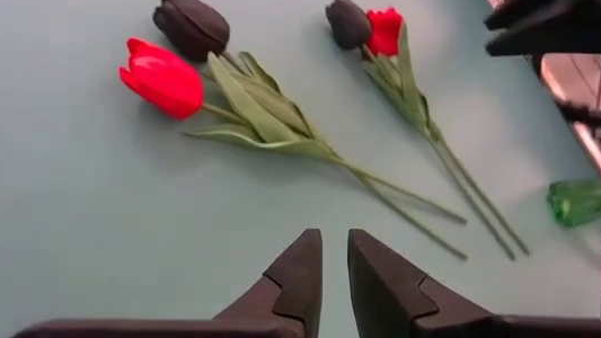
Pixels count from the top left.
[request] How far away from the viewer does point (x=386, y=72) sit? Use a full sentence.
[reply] The camera is separated from point (x=386, y=72) by 34.7 cm.
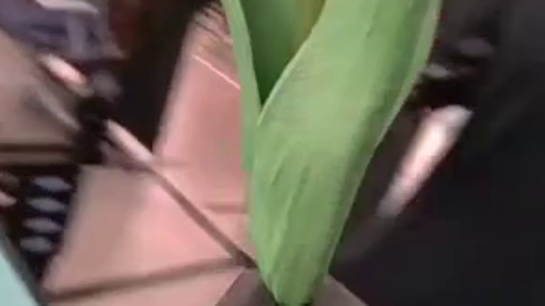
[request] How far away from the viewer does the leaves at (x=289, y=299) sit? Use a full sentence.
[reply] The camera is separated from the leaves at (x=289, y=299) by 9.1 cm.
